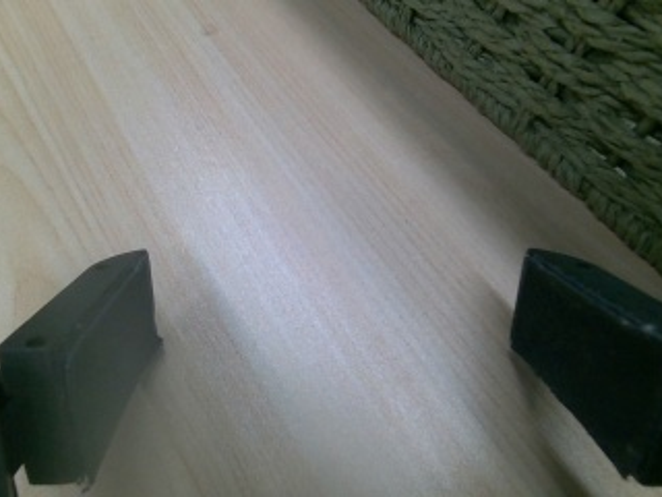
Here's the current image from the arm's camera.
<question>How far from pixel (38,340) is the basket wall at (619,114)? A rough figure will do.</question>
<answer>~120 mm</answer>
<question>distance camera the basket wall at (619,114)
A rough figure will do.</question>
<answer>Close to 102 mm.</answer>
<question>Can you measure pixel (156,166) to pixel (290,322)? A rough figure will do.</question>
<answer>Estimated: 59 mm.</answer>
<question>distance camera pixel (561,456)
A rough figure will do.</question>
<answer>I'd estimate 93 mm.</answer>
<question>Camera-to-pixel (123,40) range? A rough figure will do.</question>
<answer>148 mm.</answer>
